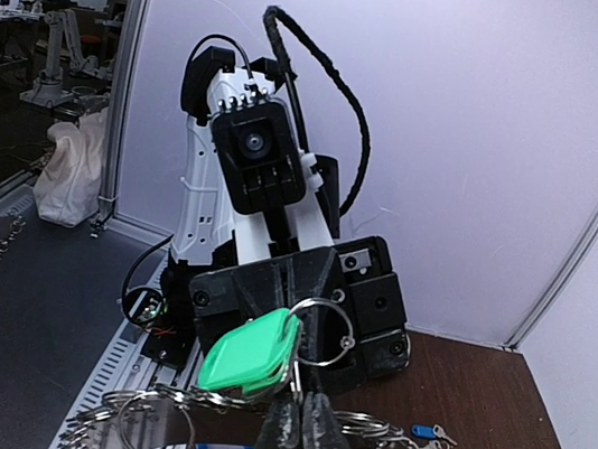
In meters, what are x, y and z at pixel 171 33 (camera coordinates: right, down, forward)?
(-0.221, -0.331, 0.577)

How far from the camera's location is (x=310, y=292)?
0.130 metres

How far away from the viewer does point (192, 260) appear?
1.605ft

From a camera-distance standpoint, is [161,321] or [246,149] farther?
[161,321]

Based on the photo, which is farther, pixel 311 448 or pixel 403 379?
pixel 403 379

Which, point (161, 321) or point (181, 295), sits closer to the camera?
point (181, 295)

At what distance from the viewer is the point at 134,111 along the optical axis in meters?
0.650

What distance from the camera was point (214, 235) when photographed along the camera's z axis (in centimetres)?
46.2

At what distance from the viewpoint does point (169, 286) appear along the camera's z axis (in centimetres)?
51.0

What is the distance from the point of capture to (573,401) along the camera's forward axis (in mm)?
584

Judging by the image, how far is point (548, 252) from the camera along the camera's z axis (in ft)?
2.393

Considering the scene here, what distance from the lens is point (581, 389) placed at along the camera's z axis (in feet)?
1.894

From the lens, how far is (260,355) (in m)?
0.095

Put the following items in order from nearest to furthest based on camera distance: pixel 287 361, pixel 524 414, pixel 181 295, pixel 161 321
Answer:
pixel 287 361 < pixel 181 295 < pixel 161 321 < pixel 524 414

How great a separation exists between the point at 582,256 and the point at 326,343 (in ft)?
2.756

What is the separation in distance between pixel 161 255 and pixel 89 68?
739 millimetres

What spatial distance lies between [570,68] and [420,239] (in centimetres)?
45.5

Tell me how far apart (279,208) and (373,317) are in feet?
0.227

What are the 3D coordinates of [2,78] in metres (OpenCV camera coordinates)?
(-3.117, -1.484, 2.938)

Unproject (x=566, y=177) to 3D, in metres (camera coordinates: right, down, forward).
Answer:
(0.550, -0.090, 0.646)

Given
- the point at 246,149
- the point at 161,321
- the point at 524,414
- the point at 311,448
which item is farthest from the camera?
the point at 524,414

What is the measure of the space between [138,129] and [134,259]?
24.8cm

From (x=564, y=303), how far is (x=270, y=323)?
2.910 ft
